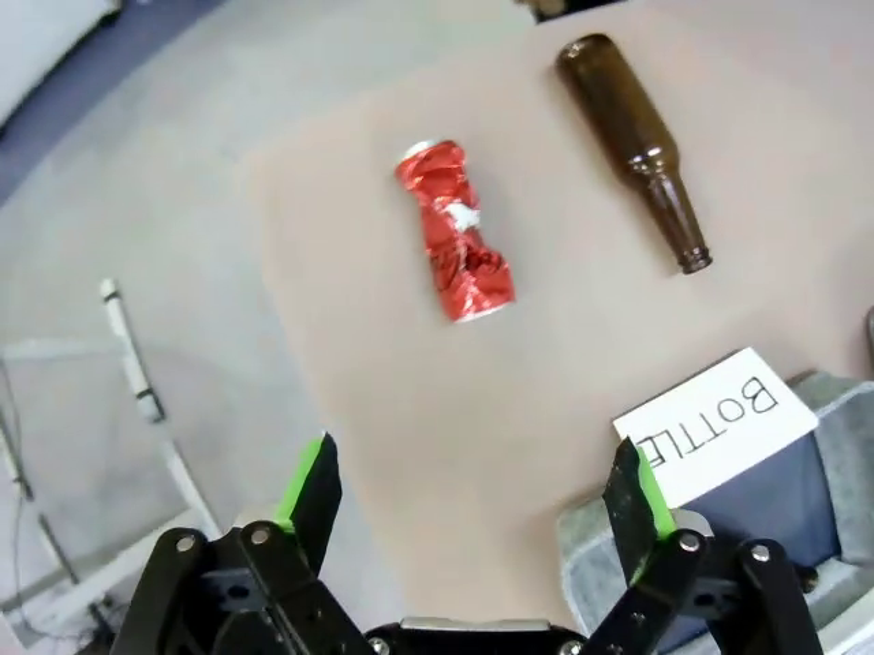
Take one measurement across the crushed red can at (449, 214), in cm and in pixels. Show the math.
Physical span ≈ 13.0 cm
Edge pixels: (424, 142), (485, 315)
Span in pixels = √((485 − 424)² + (315 − 142)²) = 183 px
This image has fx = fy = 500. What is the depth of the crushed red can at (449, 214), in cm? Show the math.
Depth = focal length × physical span ÷ span in pixels = 500 × 13.0 ÷ 183 = 35.5 cm
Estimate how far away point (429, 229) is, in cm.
34.4
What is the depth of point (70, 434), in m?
1.466
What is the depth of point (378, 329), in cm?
39.6
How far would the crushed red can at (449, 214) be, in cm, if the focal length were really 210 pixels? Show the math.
Depth = focal length × physical span ÷ span in pixels = 210 × 13.0 ÷ 183 = 14.9 cm
